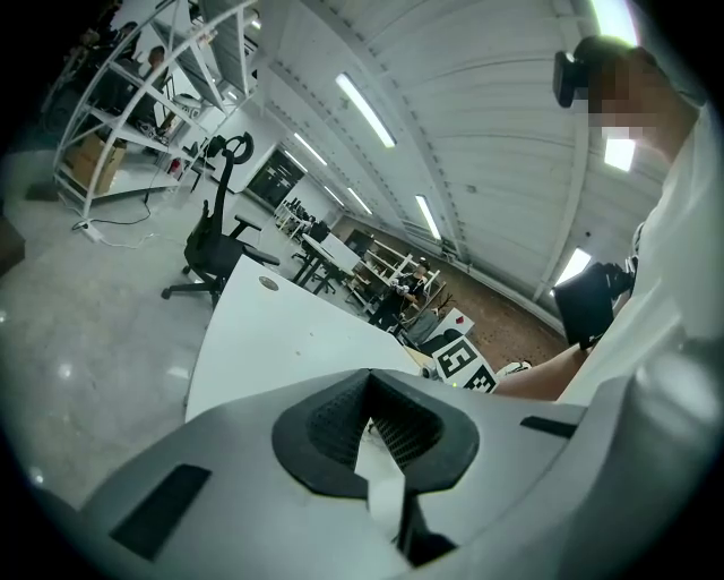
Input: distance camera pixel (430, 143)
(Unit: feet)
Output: About 6.3 feet
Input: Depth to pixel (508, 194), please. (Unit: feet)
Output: About 5.5 feet
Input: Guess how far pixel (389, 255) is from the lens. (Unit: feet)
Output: About 16.2 feet
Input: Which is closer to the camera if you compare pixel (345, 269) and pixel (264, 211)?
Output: Pixel (345, 269)
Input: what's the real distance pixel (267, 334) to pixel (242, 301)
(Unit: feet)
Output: About 0.3 feet
